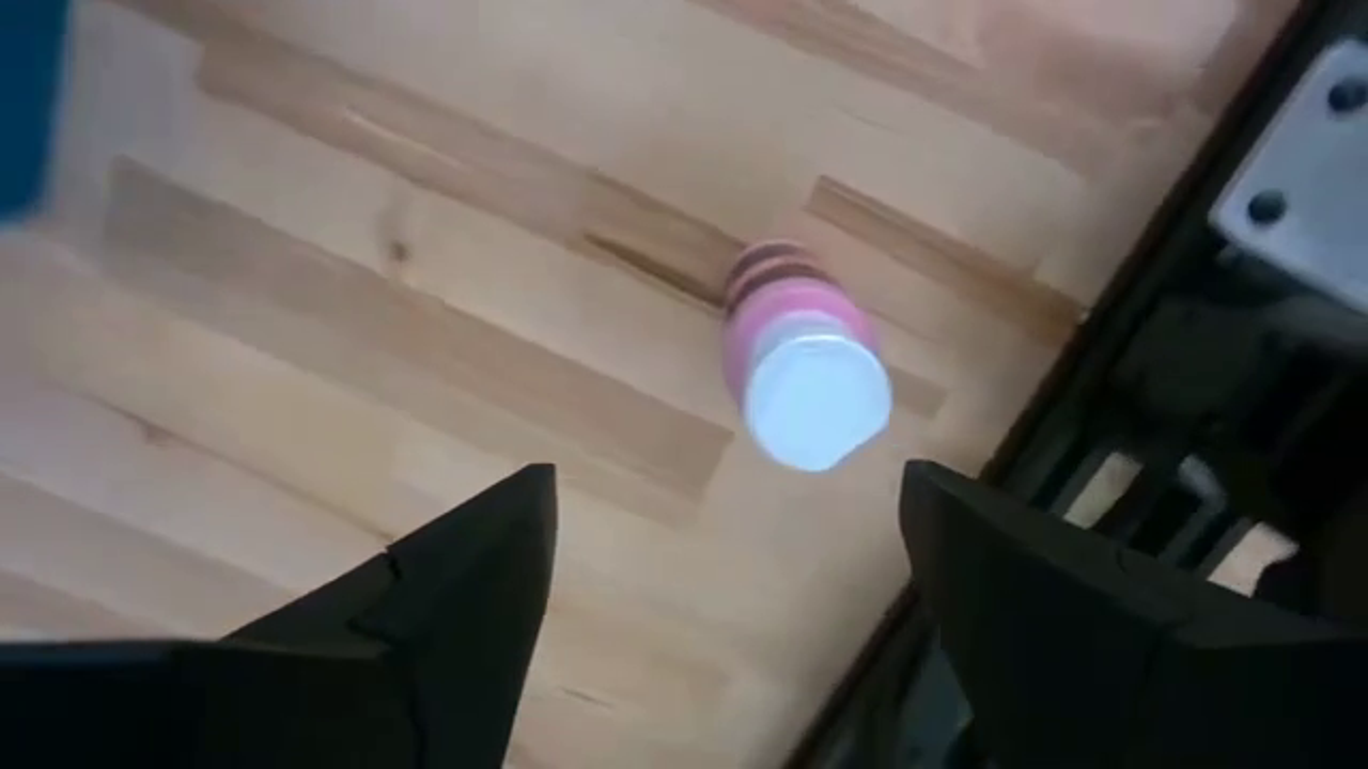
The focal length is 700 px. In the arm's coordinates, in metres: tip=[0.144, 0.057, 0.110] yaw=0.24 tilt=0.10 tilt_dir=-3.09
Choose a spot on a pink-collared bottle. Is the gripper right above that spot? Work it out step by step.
Pink-collared bottle: pixel (809, 385)
Spot straight below the gripper: (750, 439)
Offset right in the picture ≈ 0.010 m
Offset up in the picture ≈ 0.011 m
Picture right, in the arm's axes = (cos(yaw), sin(yaw)) = (cos(0.24), sin(0.24)) = (0.971, 0.238)
Picture up, in the arm's axes = (-sin(yaw), cos(yaw)) = (-0.238, 0.971)
Move = offset right * picture right + offset up * picture up = 0.010 * (0.971, 0.238) + 0.011 * (-0.238, 0.971) = (0.007, 0.013) m
Goal = tip + move = (0.144, 0.057) + (0.007, 0.013) = (0.151, 0.070) m
Length of the move = sqrt(0.007^2 + 0.013^2) = 0.015 m
Lined up (within 0.02 m)? 0.015 < 0.02, so yes
